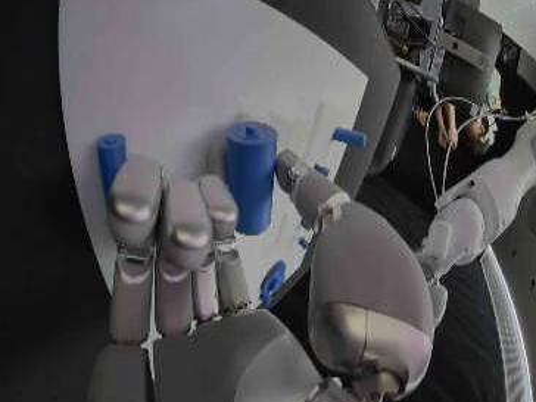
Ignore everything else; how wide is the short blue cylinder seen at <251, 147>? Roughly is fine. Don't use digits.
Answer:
Three centimetres
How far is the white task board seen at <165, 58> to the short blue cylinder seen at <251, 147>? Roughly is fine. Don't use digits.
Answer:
Seven centimetres
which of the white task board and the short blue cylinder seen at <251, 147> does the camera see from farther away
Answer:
The short blue cylinder
